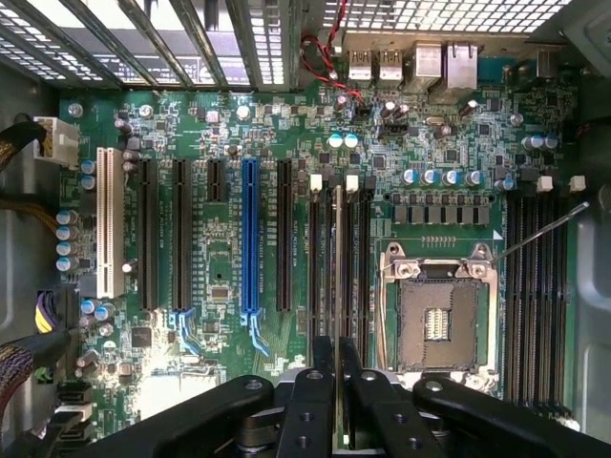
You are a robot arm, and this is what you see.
more distant: pixel x=591, y=357 or pixel x=404, y=31:
pixel x=591, y=357
depth of pixel x=47, y=225 (inches):
8.7
pixel of the motherboard:
x=286, y=144
